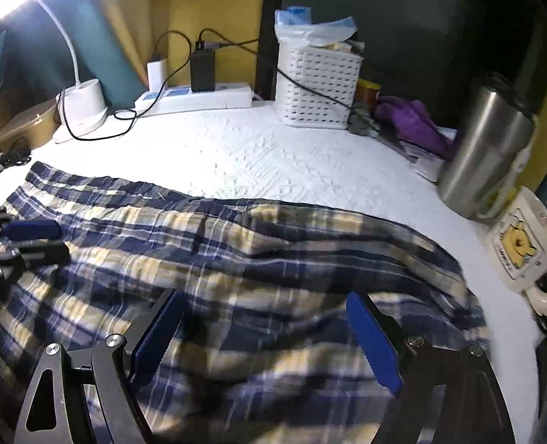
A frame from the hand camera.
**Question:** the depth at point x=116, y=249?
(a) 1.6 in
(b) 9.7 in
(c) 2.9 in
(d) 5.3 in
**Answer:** d

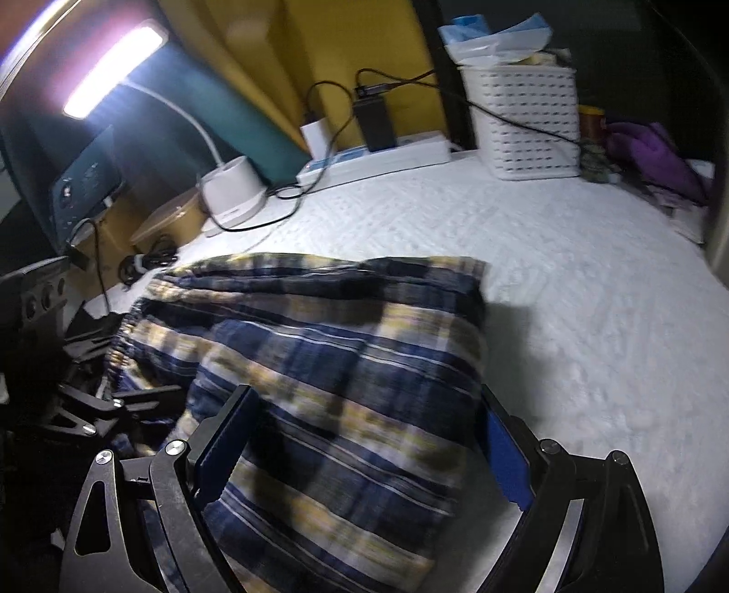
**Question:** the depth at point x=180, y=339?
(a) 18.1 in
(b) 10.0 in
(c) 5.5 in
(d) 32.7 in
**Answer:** c

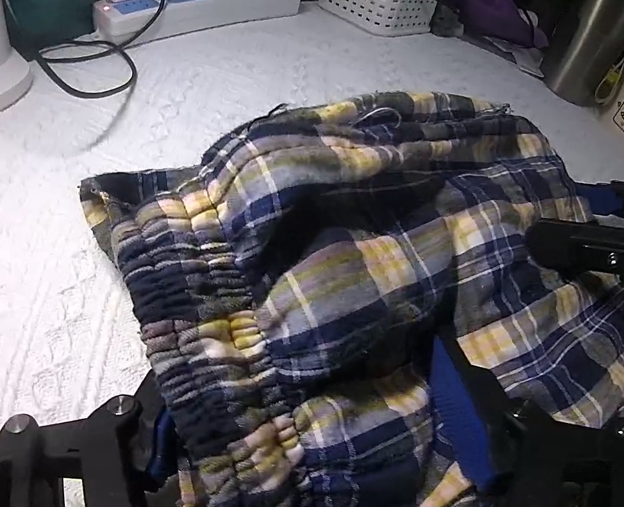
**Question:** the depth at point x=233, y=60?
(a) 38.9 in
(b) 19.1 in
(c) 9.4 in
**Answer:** c

